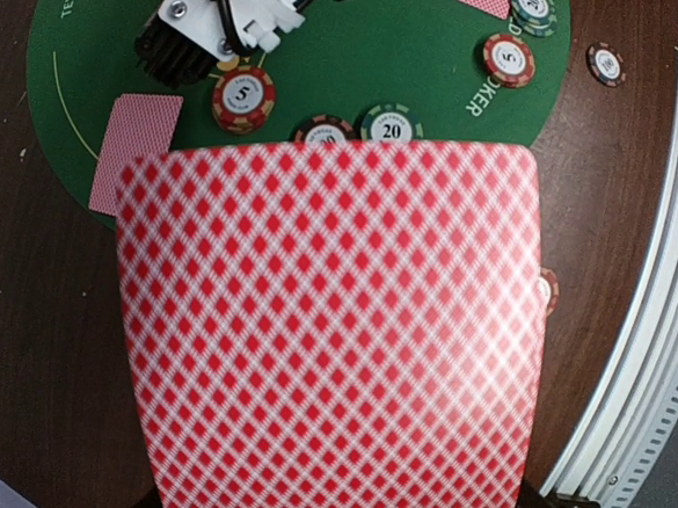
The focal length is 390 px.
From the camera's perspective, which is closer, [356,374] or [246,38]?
[356,374]

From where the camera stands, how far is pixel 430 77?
0.814 feet

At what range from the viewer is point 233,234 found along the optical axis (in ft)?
0.162

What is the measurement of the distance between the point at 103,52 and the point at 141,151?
0.106m

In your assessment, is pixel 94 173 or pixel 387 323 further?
pixel 94 173

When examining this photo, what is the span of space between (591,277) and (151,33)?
0.314 meters

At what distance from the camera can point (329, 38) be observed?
0.812ft

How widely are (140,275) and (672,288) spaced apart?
37.8cm

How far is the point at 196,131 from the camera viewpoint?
0.252 metres

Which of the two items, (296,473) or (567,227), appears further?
(567,227)

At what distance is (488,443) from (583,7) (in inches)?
14.16

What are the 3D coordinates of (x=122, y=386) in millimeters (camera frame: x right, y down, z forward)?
(-172, 105, 265)

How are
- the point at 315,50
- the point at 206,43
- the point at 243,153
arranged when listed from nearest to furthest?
the point at 243,153
the point at 206,43
the point at 315,50

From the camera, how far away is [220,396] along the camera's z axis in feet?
0.168

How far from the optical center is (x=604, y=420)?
0.260 metres

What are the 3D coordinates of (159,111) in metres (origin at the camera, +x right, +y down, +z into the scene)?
(-0.126, -0.100, 0.243)

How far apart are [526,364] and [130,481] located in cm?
35.4

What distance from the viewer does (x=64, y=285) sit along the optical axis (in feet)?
0.859

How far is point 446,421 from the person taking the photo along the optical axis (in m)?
0.054

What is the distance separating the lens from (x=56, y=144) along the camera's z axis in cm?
25.4

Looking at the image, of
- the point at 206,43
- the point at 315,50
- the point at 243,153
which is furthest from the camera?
the point at 315,50

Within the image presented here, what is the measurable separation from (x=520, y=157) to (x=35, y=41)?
41.0 centimetres

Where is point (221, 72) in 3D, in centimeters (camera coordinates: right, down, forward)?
(-8.4, -13.0, 25.0)
